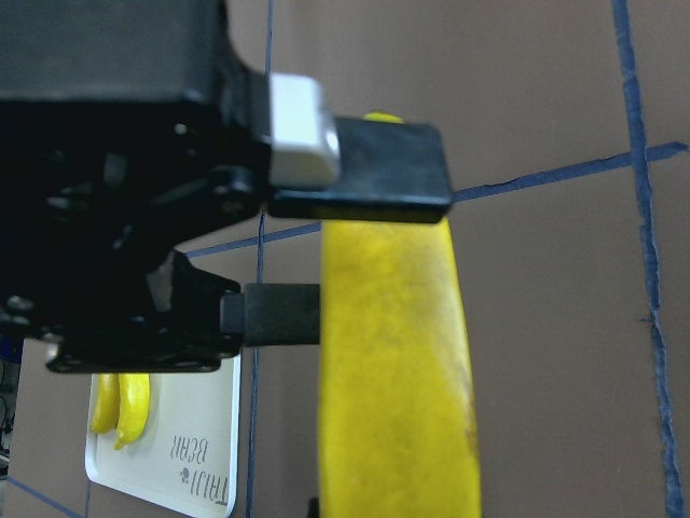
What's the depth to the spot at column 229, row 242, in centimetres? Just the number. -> 63.9
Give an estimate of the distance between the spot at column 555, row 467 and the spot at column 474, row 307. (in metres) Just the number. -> 0.127
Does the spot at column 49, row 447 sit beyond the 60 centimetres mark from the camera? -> yes
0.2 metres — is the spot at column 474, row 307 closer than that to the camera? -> no
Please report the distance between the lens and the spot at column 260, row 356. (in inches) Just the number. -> 22.3
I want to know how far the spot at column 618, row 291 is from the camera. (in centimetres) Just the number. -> 33.5
